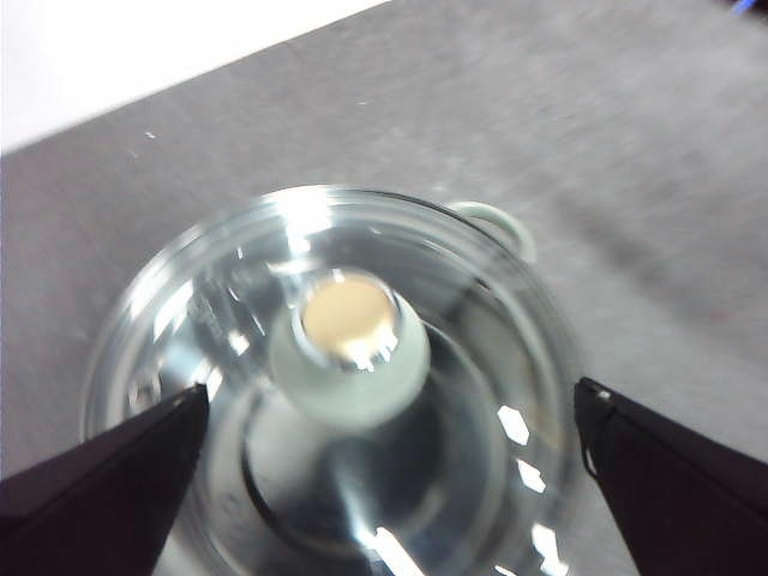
1. Does the lid near column 330, row 397 lie closer than 5cm to the tips of the claw?
no
